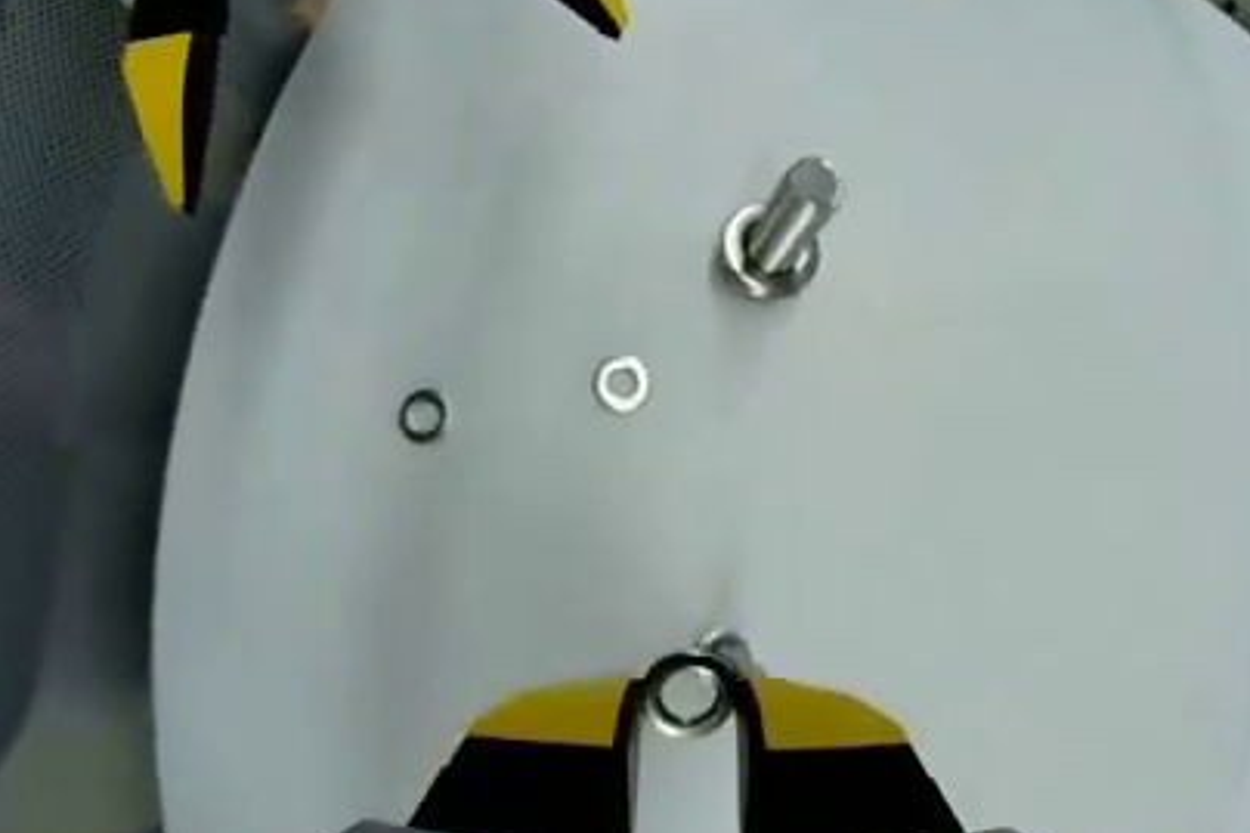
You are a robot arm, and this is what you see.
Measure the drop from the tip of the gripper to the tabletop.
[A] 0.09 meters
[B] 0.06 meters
[A]
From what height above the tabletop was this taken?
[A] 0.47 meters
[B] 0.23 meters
[B]
